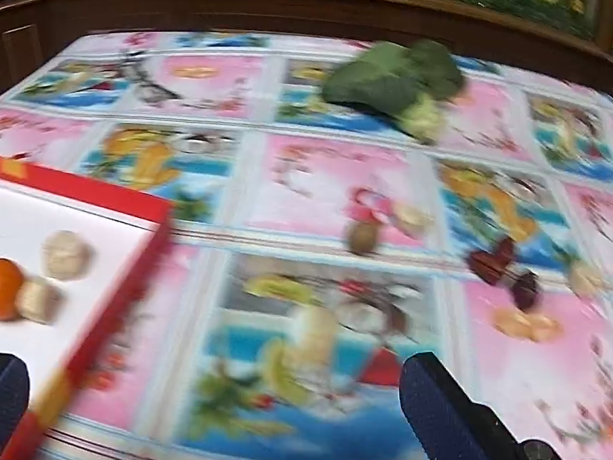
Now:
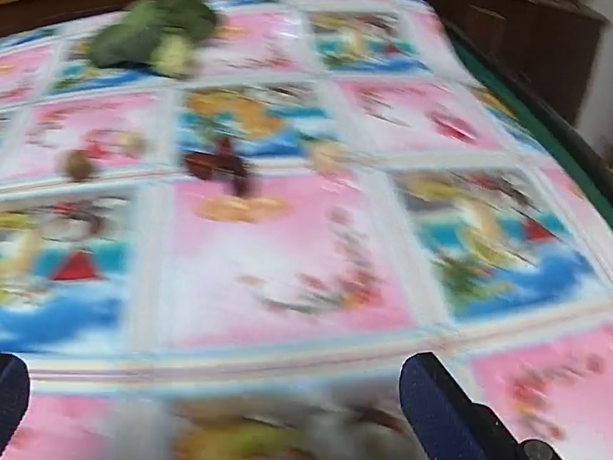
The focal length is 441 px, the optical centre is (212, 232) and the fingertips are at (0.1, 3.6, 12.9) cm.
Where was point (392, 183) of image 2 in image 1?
out of view
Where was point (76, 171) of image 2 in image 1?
[359, 242]
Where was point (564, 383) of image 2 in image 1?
out of view
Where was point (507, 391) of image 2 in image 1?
out of view
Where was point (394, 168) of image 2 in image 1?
out of view
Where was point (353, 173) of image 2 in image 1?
[599, 299]
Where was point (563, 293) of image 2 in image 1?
out of view
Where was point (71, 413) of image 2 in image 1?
out of view
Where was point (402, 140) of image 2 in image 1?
out of view
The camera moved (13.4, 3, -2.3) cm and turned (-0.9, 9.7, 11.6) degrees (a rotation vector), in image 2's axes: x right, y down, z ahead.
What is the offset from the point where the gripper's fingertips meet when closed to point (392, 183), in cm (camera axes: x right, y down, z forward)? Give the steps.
Match in image 1: out of view, so can't triangulate
Depth by eye: about 26.4 cm
Right of the camera: about 11.5 cm
Down from the camera: about -3.1 cm
Offset = (right, down, depth) - fingertips = (11.5, -3.1, 26.4) - (0.1, 3.6, 12.9) = (11.4, -6.7, 13.5) cm
Between the fingers? no
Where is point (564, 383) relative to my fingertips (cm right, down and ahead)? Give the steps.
Match in image 1: out of view, so can't triangulate
Depth by eye: about 15.0 cm
Right of the camera: about 16.7 cm
Down from the camera: about 7.2 cm
Offset = (right, down, depth) - fingertips = (16.7, 7.2, 15.0) - (0.1, 3.6, 12.9) = (16.6, 3.6, 2.1) cm
Between the fingers? no
